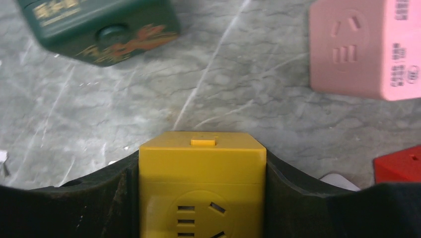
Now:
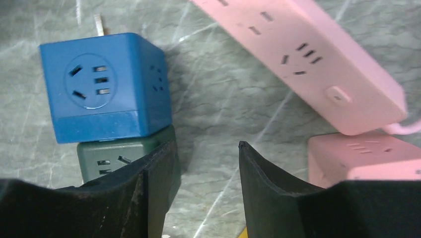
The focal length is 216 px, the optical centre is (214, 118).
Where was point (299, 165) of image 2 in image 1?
[298, 49]
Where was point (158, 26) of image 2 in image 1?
out of view
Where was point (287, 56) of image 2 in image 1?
out of view
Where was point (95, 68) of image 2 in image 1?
out of view
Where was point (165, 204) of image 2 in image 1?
on the gripper
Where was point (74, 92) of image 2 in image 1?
out of view
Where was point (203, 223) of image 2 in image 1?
hidden
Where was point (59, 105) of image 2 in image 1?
out of view
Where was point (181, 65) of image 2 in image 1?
out of view
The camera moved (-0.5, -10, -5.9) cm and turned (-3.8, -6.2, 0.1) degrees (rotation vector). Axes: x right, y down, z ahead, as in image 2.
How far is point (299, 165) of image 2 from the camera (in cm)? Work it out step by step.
In image 1: (298, 49)
Lens distortion: small
With the camera's turn undone = (298, 49) rotated by (3.8, 6.2, -0.1) degrees = (329, 29)
Shift in y = 29 - 165 = -136 px
Pixels from centre = 29 - 118 = -89 px
Depth = (focal length * move down - pixels from centre * move ahead) / shift = (216 * (-10) - (-89) * (-5.9)) / (-136) = (-2160 - 525.1) / (-136) = -2685.1 / (-136) = 19.7 cm
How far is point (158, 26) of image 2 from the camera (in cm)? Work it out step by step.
In image 1: out of view, so can't triangulate
Depth by eye ~ 17.0 cm
